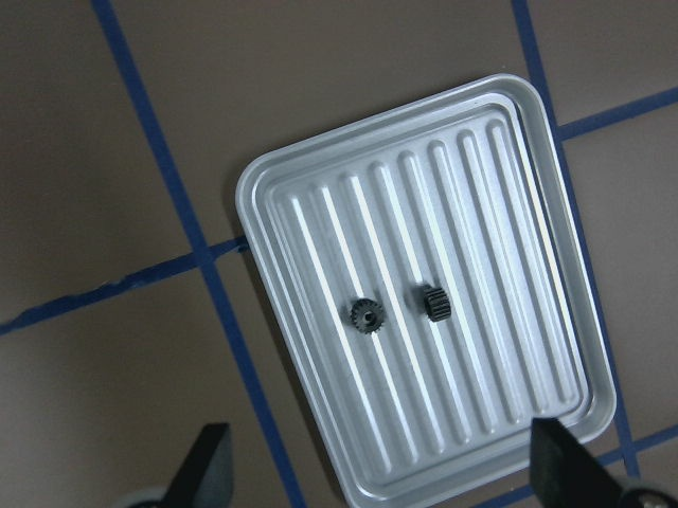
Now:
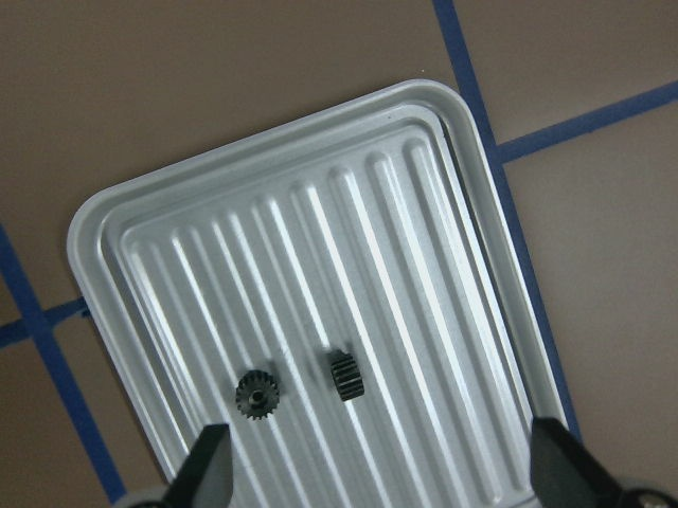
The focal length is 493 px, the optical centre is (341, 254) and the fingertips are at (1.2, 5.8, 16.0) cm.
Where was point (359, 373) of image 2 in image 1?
[448, 300]
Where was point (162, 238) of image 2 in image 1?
[300, 193]
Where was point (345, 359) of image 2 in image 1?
[437, 289]
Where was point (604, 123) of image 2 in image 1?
[643, 111]
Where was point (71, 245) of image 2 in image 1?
[238, 196]
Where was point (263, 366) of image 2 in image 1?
[370, 295]
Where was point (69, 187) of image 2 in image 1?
[232, 152]
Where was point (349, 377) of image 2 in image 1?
[441, 302]
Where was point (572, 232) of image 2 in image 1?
[614, 197]
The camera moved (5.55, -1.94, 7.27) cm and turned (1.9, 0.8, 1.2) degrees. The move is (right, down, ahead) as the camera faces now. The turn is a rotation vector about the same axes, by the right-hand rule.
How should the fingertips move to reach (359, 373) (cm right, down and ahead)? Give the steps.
Match in image 1: (448, 300)
Lens distortion: small
Without the rotation = (448, 300) rotated by (-1.9, -0.8, -1.2) degrees = (442, 314)
Parallax in x = 442 − 359 = 83 px
Pixels from centre = 442 − 341 = 101 px
Depth = (focal length × move right − pixels from centre × move ahead) / parallax = (493 × 5.55 − 101 × 7.27) / 83 = (2736.15 − 734.27) / 83 = 2001.88 / 83 = 24.1 cm
Right of the camera = (x − centre x) × depth / focal length = (359 − 341) × 24.1 / 493 = 0.9 cm
Down from the camera = (y − centre y) × depth / focal length = (373 − 254) × 24.1 / 493 = 5.8 cm
From the fingertips = (right, down, depth) − fingertips = (0.9, 5.8, 24.1) − (1.2, 5.8, 16.0) = (-0.3, 0.0, 8.1) cm
Would the fingertips close on that exact spot? no
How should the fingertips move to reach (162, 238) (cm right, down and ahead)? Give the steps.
Match in image 1: (300, 193)
Lens distortion: small
Without the rotation = (300, 193) rotated by (-1.9, -0.8, -1.2) degrees = (292, 210)
Parallax in x = 292 − 162 = 130 px
Pixels from centre = 292 − 341 = -49 px
Depth = (focal length × move right − pixels from centre × move ahead) / parallax = (493 × 5.55 − (-49) × 7.27) / 130 = (2736.15 − (-356.23)) / 130 = 3092.38 / 130 = 23.8 cm
Right of the camera = (x − centre x) × depth / focal length = (162 − 341) × 23.8 / 493 = -8.6 cm
Down from the camera = (y − centre y) × depth / focal length = (238 − 254) × 23.8 / 493 = -0.8 cm
From the fingertips = (right, down, depth) − fingertips = (-8.6, -0.8, 23.8) − (1.2, 5.8, 16.0) = (-9.8, -6.6, 7.8) cm
Would the fingertips close on that exact spot? no
